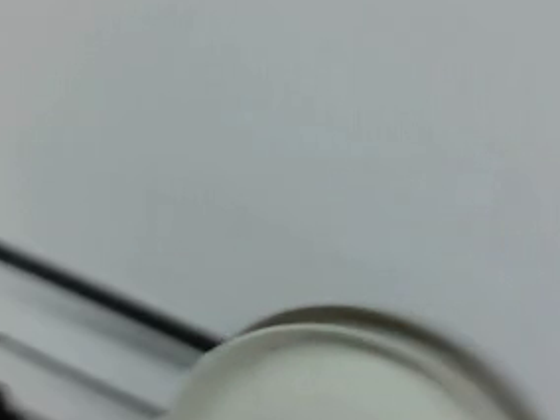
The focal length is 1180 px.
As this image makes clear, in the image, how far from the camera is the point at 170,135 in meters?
0.58

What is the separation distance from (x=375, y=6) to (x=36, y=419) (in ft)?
0.87

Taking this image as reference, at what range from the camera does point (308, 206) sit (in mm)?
557

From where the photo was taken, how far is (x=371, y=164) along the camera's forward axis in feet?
1.75

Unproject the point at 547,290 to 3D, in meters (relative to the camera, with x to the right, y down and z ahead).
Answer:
(0.114, 0.035, 0.521)

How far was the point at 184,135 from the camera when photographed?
0.58 m

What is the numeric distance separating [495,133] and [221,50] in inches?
5.21

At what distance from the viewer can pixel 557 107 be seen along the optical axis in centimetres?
48.3

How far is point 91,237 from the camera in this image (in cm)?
63.4

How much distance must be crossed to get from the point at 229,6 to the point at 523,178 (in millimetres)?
149

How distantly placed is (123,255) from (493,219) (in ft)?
0.68

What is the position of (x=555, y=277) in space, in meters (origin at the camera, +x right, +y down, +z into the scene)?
(0.116, 0.029, 0.517)

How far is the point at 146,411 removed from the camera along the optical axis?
1.992 feet

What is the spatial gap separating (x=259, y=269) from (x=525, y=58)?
0.17 meters

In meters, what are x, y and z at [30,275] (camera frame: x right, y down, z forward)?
(-0.137, 0.035, 0.644)

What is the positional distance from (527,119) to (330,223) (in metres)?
0.11

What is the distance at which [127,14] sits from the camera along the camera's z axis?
570 mm

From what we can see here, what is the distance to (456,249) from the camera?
20.83 inches
